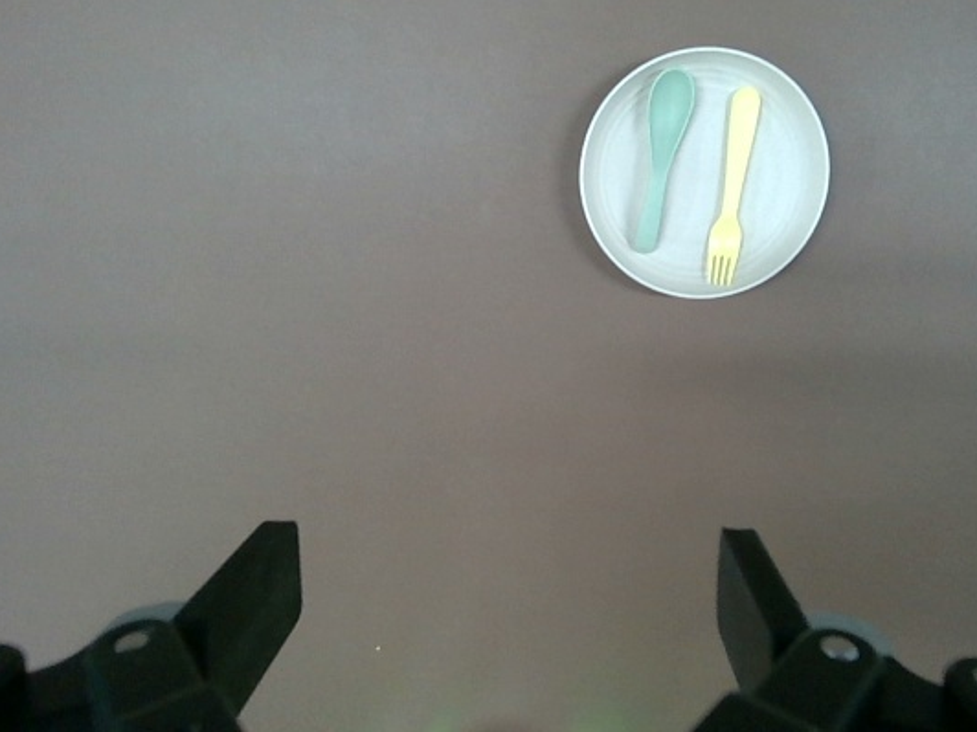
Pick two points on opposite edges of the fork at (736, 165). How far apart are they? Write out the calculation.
Real size ≈ 16.4 cm
Edge pixels: (717, 285), (750, 86)
Size in the image = √((750 − 717)² + (285 − 86)²) = 202 px
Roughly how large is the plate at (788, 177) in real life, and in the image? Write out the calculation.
Real size ≈ 20.3 cm
Edge pixels: (705, 48), (705, 298)
Size in the image = 298 − 48 = 250 px
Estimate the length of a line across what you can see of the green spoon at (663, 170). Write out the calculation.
Real size ≈ 14.1 cm
Edge pixels: (656, 246), (674, 71)
Size in the image = √((674 − 656)² + (246 − 71)²) = 176 px
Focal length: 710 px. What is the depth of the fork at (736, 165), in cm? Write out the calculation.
Distance = focal length × real size ÷ size in the image = 710 × 16.4 ÷ 202 = 57.6 cm
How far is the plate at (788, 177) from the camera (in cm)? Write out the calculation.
Distance = focal length × real size ÷ size in the image = 710 × 20.3 ÷ 250 = 57.7 cm
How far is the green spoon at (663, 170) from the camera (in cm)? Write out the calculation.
Distance = focal length × real size ÷ size in the image = 710 × 14.1 ÷ 176 = 56.9 cm
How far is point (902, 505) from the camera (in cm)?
63.7
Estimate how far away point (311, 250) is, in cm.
61.2
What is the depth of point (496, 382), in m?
0.628
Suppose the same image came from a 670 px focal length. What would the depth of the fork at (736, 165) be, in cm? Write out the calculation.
Distance = focal length × real size ÷ size in the image = 670 × 16.4 ÷ 202 = 54.4 cm
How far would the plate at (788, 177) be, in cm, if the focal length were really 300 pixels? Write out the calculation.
Distance = focal length × real size ÷ size in the image = 300 × 20.3 ÷ 250 = 24.4 cm
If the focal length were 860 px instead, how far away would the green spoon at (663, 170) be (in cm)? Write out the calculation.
Distance = focal length × real size ÷ size in the image = 860 × 14.1 ÷ 176 = 68.9 cm
